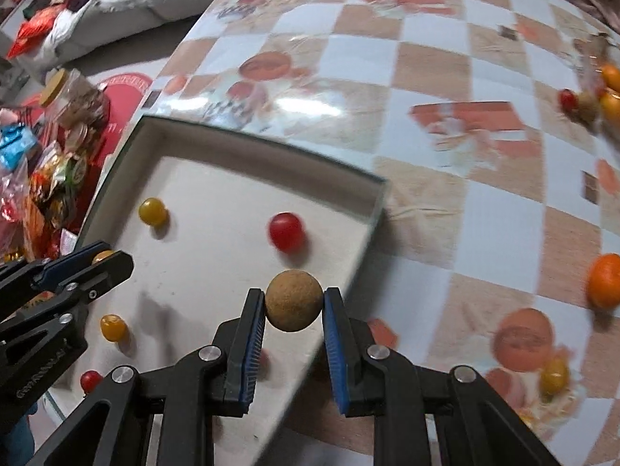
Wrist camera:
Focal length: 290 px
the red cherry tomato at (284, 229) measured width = 20 mm
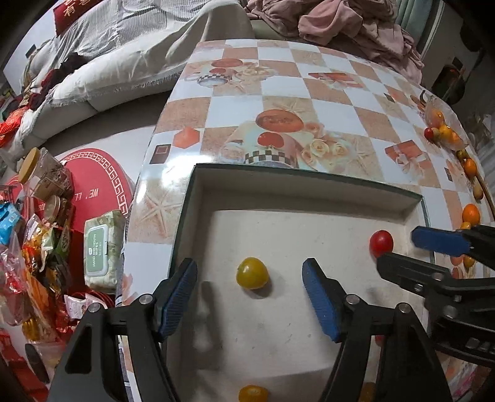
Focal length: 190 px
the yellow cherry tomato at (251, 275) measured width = 22 mm
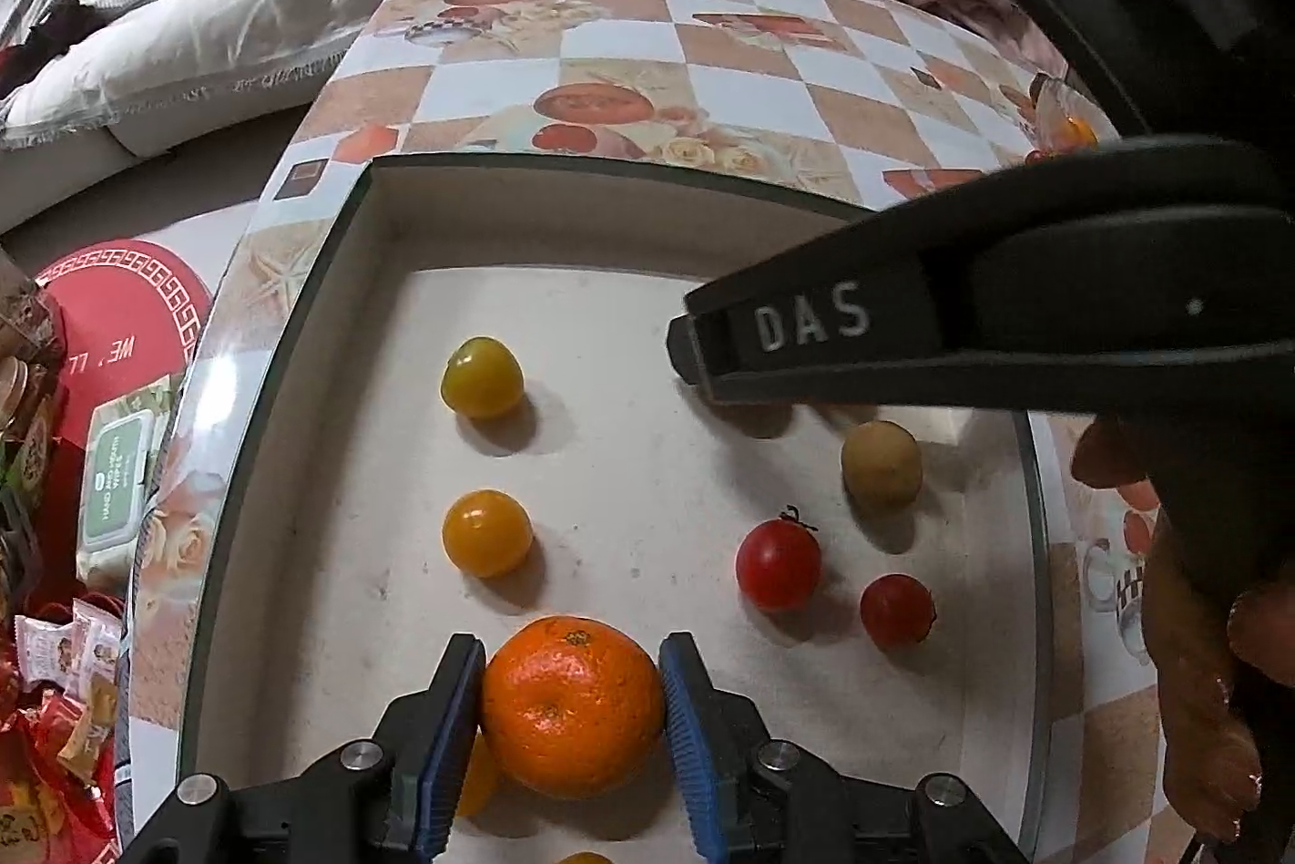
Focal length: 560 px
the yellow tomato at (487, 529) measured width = 21 mm
